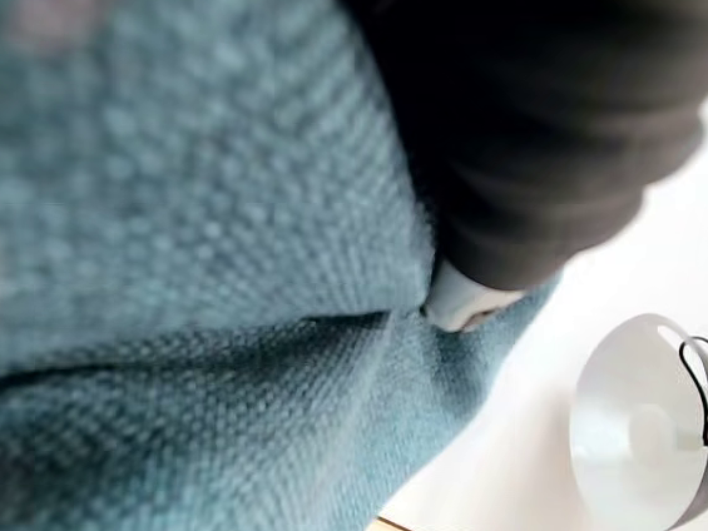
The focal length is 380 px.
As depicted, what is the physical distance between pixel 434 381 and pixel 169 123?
0.310 feet

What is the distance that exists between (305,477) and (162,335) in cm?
3.8

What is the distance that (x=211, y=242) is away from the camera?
2.15 inches

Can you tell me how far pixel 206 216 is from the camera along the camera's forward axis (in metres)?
0.052

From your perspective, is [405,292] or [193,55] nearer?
[193,55]

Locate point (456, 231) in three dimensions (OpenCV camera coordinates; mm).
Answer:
(20, -7, 72)

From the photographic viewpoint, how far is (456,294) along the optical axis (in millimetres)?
82

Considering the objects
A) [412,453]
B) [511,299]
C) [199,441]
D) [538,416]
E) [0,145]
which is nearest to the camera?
[0,145]

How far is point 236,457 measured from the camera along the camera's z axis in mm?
63

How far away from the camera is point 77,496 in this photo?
50mm

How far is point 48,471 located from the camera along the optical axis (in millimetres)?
49

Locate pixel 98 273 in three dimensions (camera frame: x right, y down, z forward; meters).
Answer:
(-0.033, 0.001, 0.050)

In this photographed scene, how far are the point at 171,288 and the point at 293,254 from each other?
0.061 feet

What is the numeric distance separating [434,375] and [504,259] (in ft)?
0.169

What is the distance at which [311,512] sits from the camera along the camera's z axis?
76mm

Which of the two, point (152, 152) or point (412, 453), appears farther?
point (412, 453)

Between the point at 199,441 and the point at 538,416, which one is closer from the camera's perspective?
the point at 199,441

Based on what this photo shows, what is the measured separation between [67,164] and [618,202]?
78 mm

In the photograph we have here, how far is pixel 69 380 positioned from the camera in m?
0.057

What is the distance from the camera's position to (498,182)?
0.062m

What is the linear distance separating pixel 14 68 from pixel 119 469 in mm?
50

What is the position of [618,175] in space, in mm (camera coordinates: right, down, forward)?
(42, -14, 59)

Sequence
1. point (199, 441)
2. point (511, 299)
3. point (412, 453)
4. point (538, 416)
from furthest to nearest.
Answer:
point (538, 416) → point (412, 453) → point (511, 299) → point (199, 441)
